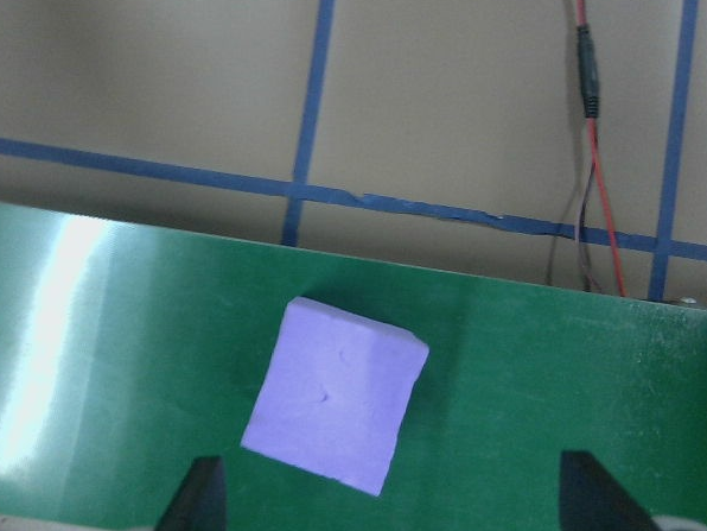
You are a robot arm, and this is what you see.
Query: From the camera, how far is the spot at pixel (415,219)?
A) 650 mm
B) 187 mm
C) 100 mm
D) 348 mm
Result: D
Query: Depth of the spot at pixel (223,96) from the viewer?
A) 347 mm
B) 685 mm
Result: A
Query: need distance the spot at pixel (514,35) to the spot at pixel (596,134)
A) 122 mm
B) 180 mm
C) 82 mm
D) 56 mm
Result: C
Query: how far away is the spot at pixel (514,35) from the camera in this shot
A) 508 mm
B) 352 mm
Result: B
Query: distance the spot at pixel (223,96) and the spot at pixel (415,219)
A) 57 mm
B) 91 mm
C) 144 mm
D) 228 mm
Result: C
Query: Tell me the distance between the camera and the spot at pixel (489,98).
A) 240 mm
B) 350 mm
Result: B
